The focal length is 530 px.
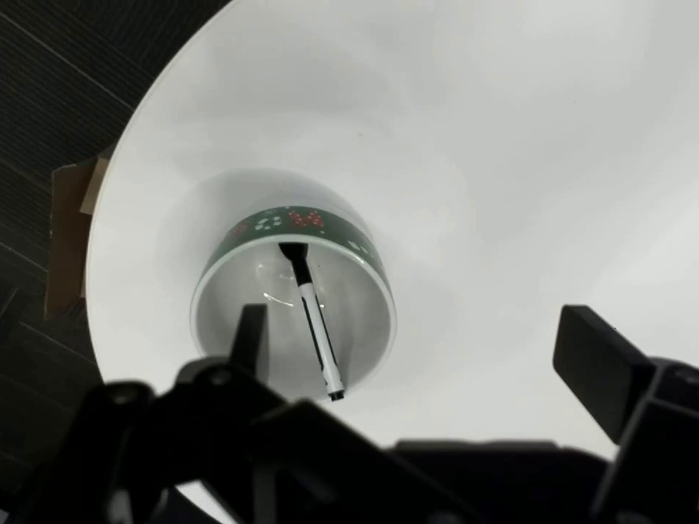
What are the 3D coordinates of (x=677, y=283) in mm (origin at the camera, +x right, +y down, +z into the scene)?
(243, 16, 416)

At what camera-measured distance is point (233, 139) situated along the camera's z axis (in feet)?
1.136

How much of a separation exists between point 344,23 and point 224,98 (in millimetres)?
86

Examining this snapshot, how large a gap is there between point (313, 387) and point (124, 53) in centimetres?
87.0

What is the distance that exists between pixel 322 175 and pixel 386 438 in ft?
0.827

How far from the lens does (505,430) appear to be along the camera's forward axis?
18.96 inches

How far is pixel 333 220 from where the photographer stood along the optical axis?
316mm

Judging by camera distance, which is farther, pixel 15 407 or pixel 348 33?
pixel 15 407

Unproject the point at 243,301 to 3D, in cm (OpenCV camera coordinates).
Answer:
(-7.4, 2.8, 36.9)

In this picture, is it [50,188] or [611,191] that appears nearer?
[611,191]

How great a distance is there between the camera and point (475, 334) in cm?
43.0

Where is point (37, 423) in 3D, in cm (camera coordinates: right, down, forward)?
(-84.2, 43.8, 138.5)

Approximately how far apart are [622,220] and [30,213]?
113.2cm

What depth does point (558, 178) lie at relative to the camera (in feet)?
1.219

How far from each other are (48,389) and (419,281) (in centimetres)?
128.1

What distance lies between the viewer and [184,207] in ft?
1.201

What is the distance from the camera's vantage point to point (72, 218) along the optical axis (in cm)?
90.3

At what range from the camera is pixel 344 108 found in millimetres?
342

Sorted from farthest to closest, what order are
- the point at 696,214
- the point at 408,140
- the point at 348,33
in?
the point at 696,214
the point at 408,140
the point at 348,33

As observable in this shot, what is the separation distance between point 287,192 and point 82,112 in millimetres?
839

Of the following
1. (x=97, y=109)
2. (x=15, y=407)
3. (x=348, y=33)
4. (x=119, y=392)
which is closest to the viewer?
(x=119, y=392)

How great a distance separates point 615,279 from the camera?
16.21 inches

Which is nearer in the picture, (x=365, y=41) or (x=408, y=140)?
(x=365, y=41)
